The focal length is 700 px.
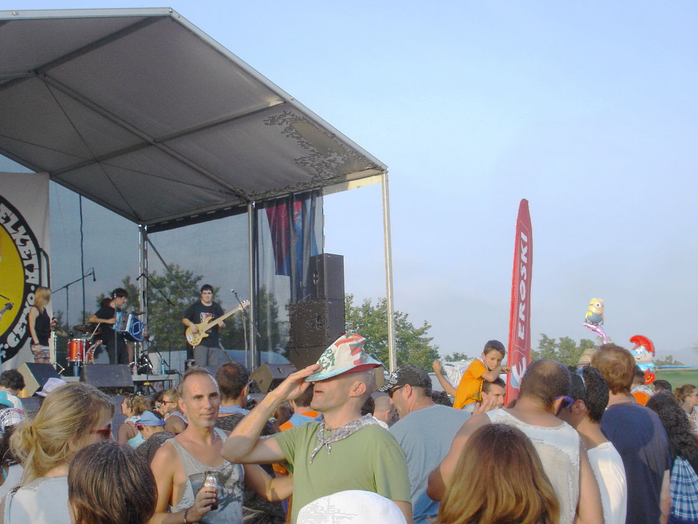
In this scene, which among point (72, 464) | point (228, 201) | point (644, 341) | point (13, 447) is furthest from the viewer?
point (228, 201)

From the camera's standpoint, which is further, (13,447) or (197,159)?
(197,159)

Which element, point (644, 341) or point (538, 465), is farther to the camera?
point (644, 341)

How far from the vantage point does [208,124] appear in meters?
10.2

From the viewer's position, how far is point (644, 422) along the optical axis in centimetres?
337

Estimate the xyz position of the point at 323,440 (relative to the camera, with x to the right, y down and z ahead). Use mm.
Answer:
(-92, 630, 2467)

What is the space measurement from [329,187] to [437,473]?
9215mm

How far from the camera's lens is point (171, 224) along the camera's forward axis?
13.1 meters

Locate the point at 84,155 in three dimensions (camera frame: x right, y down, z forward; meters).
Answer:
(-4.36, -1.75, 11.40)

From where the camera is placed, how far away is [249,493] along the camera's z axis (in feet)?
10.3

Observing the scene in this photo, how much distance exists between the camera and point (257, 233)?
12436mm

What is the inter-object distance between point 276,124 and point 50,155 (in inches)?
164

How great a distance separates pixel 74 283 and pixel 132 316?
1.30 metres

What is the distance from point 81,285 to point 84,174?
193cm

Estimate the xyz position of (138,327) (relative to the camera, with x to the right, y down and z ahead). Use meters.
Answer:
(-3.56, 1.11, 11.71)

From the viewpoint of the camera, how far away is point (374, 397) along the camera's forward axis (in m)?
5.62

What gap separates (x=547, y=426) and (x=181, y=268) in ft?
36.3

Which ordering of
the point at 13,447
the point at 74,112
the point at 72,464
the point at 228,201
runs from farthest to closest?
1. the point at 228,201
2. the point at 74,112
3. the point at 13,447
4. the point at 72,464

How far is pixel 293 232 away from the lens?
1198cm

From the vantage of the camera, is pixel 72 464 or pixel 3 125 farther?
pixel 3 125

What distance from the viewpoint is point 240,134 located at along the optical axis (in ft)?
34.2

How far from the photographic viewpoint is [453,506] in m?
1.81

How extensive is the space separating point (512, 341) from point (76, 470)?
7.16 ft
